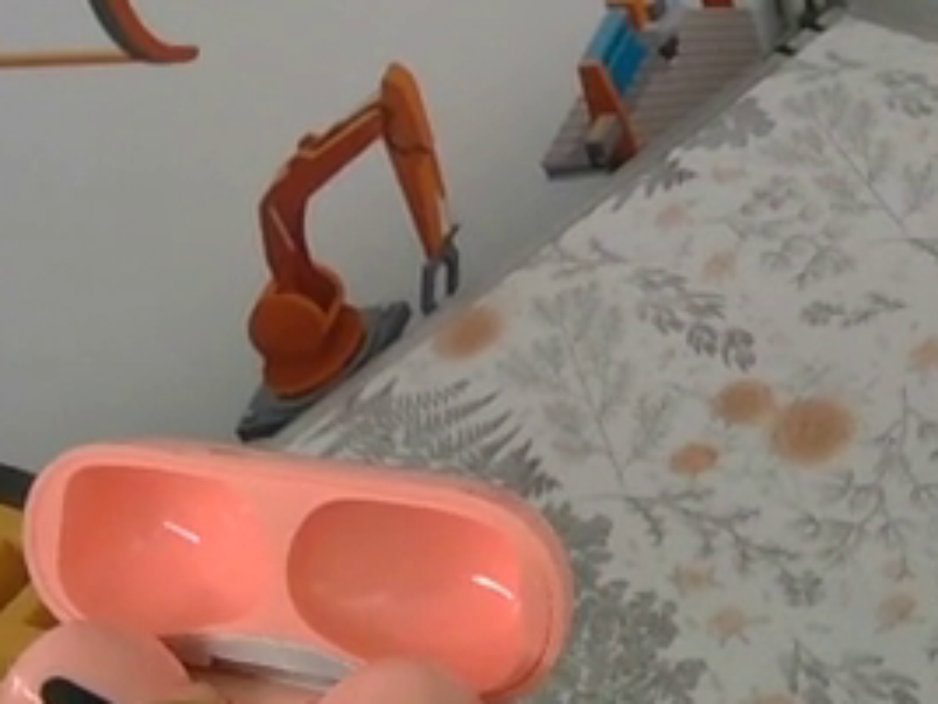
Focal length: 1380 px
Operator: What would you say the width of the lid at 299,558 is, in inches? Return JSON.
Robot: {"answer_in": 0.7}
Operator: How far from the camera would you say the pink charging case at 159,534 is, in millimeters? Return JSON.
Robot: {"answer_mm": 140}
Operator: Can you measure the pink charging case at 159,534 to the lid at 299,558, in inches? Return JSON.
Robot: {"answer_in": 0.7}
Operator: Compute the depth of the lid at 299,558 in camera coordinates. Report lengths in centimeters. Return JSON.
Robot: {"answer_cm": 13.4}
